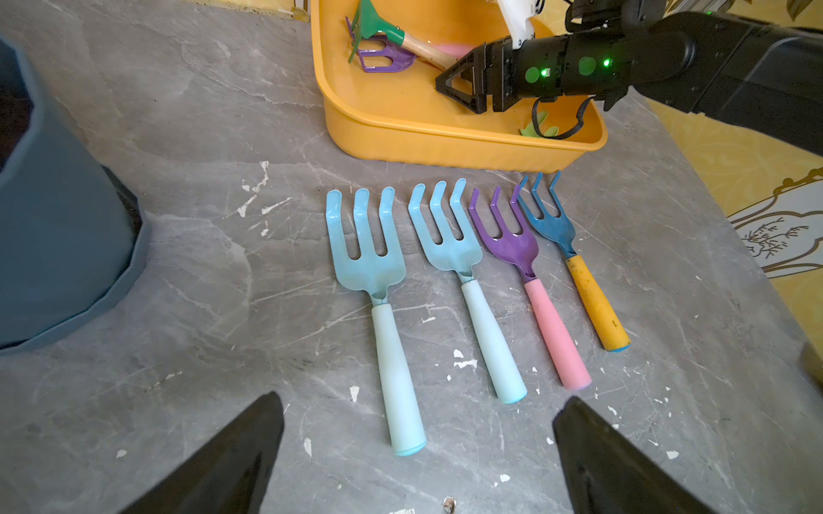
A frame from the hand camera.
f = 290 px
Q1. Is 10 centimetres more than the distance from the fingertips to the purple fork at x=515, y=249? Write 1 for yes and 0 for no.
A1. 0

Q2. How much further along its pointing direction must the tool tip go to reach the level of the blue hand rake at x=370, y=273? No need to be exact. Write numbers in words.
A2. sixteen centimetres

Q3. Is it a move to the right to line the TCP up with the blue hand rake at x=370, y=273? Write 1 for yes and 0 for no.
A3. 0

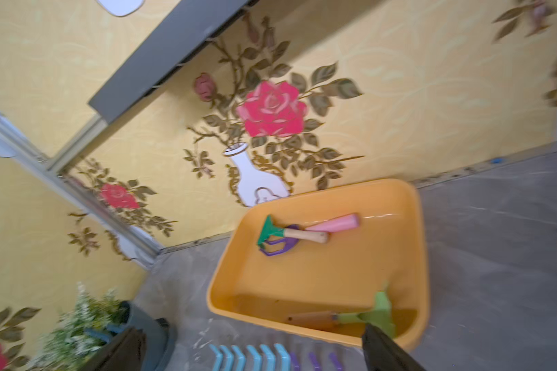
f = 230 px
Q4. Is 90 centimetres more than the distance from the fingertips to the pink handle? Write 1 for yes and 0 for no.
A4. 1

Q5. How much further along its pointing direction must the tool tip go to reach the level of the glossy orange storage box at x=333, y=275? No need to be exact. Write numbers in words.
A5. twenty-five centimetres

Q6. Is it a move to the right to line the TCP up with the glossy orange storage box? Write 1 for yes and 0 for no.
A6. 1

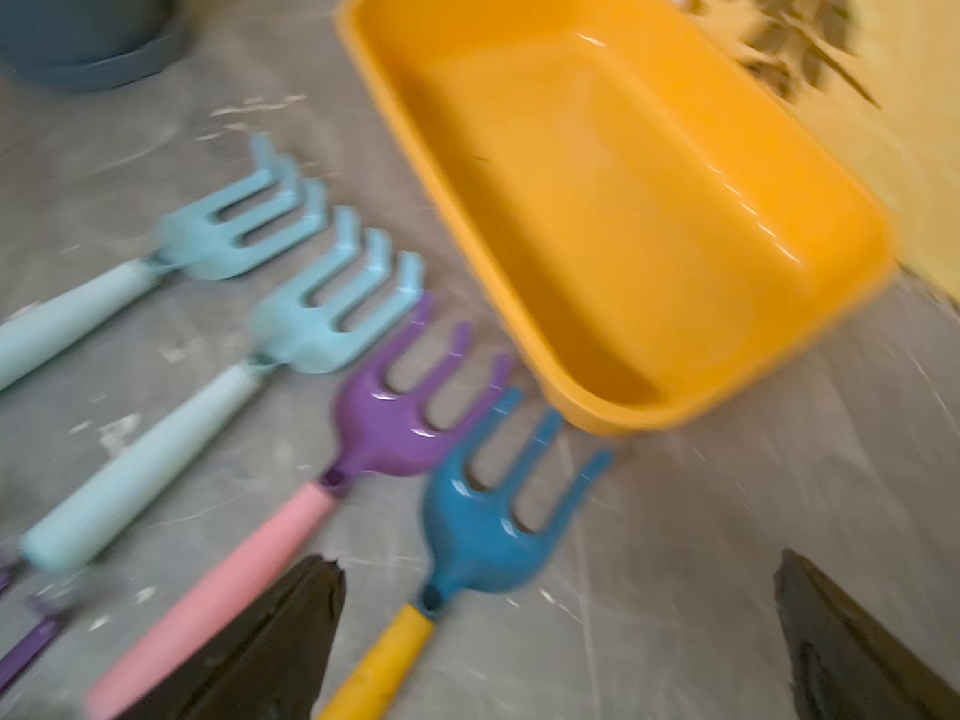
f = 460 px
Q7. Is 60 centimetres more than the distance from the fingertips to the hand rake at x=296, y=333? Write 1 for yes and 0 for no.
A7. 1

